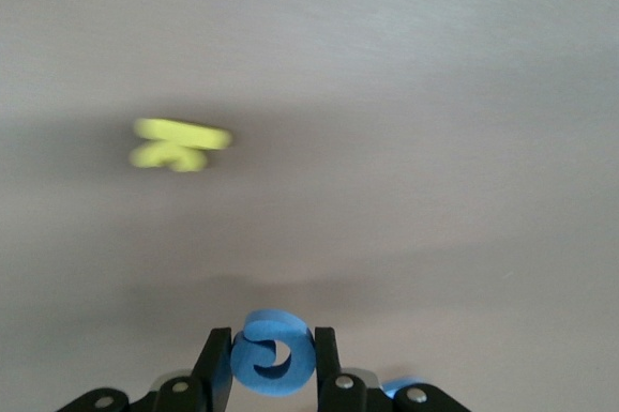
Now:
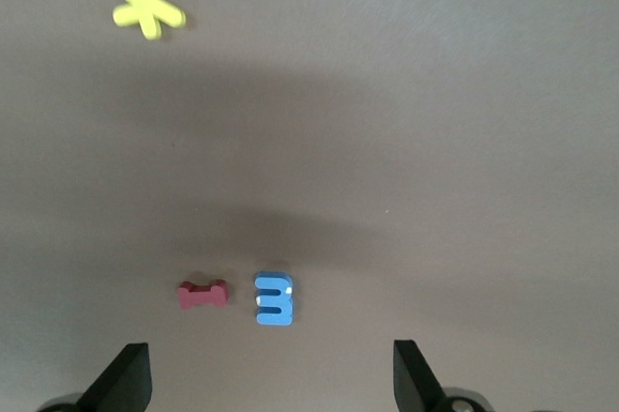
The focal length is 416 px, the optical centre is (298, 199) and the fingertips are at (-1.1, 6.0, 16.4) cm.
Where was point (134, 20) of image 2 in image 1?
[159, 160]
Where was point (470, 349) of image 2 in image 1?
out of view
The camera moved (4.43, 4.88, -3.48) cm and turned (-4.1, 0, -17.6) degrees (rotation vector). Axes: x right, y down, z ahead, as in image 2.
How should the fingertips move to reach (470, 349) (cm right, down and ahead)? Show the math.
In image 1: out of view, so can't triangulate
Depth ≈ 28.2 cm
Right of the camera ≈ 11.8 cm
Down from the camera ≈ 10.3 cm
Offset = (right, down, depth) − fingertips = (11.8, 10.3, 28.2) − (-1.1, 6.0, 16.4) = (12.9, 4.3, 11.8) cm
Would the fingertips close on that exact spot? no
